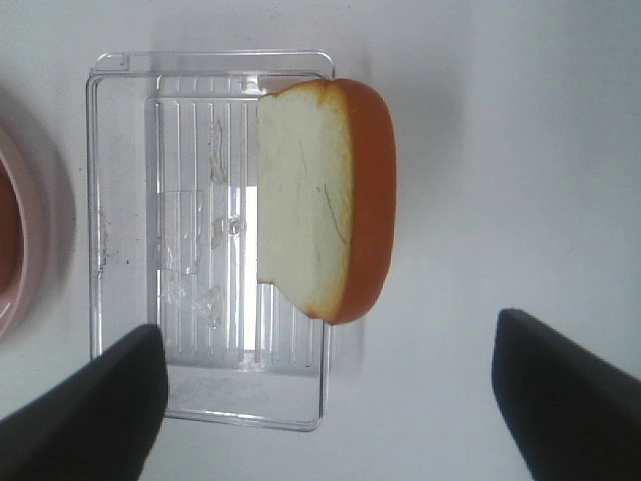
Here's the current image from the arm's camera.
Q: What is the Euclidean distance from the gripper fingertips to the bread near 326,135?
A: 4.1 inches
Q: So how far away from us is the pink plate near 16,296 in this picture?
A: 12.4 inches
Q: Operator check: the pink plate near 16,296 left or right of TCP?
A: Left
